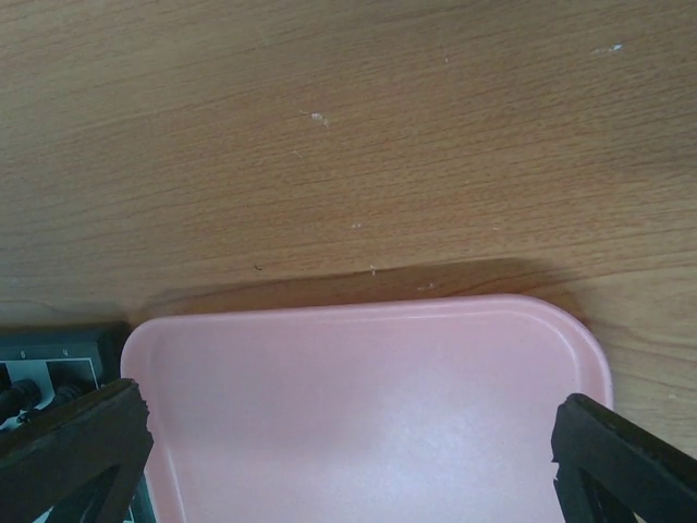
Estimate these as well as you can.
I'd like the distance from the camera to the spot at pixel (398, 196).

17.1 centimetres

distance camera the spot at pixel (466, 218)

16.5 centimetres

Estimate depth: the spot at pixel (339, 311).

17.7 centimetres

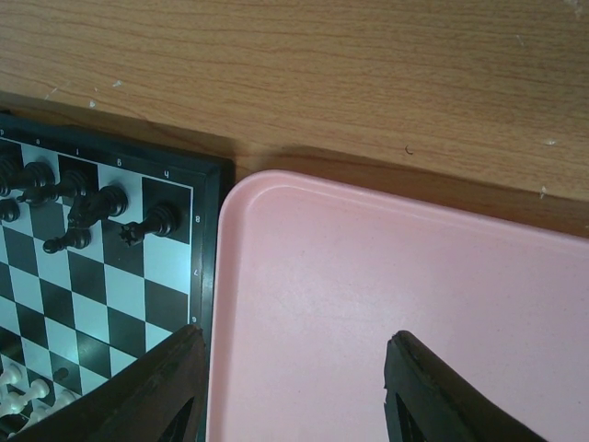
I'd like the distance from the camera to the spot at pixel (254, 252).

19.6 centimetres

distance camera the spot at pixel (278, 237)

18.8 centimetres

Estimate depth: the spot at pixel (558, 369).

15.6 centimetres

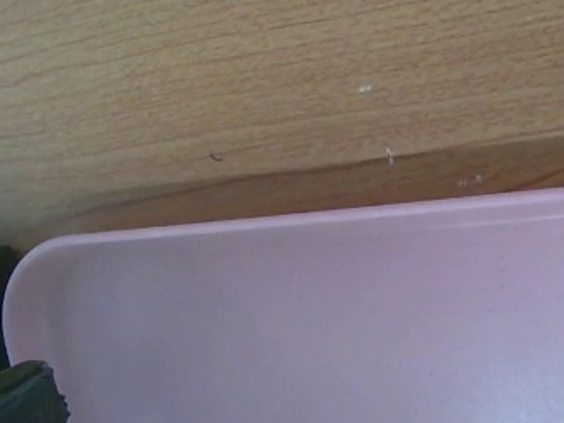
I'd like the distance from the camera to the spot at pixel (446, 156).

17.5 centimetres

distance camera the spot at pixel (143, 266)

22.3 centimetres

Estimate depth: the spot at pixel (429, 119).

17.5 centimetres

